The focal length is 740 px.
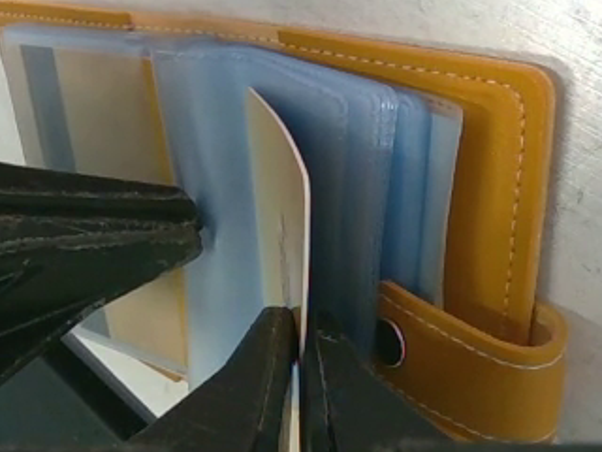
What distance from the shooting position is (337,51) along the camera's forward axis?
139 millimetres

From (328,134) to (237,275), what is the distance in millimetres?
51

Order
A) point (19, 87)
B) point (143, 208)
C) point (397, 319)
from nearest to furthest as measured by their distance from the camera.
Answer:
point (397, 319), point (143, 208), point (19, 87)

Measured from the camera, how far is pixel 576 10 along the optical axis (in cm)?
10.8

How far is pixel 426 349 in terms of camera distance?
13.5 cm

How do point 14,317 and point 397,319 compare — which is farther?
point 14,317

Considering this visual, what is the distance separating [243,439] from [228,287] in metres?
0.099

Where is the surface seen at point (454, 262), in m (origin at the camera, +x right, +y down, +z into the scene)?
(0.028, 0.007, 0.133)

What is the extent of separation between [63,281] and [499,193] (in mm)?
91

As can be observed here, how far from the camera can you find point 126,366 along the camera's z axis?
0.252 m

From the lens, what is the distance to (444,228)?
0.128m

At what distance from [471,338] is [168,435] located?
2.48 inches

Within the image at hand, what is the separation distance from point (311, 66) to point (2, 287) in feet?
0.247

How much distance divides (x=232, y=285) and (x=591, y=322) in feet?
0.280

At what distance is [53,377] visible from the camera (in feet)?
0.992

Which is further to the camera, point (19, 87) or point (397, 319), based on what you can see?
point (19, 87)

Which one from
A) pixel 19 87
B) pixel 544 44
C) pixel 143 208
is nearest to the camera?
pixel 544 44

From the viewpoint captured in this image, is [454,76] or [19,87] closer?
[454,76]

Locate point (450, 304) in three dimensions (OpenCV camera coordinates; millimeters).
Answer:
(28, 14, 136)

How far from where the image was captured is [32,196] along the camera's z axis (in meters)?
0.145

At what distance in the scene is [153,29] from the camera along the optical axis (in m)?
0.175

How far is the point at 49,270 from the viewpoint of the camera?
5.92 inches

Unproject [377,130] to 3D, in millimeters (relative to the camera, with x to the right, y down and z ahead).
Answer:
(13, -17, 130)
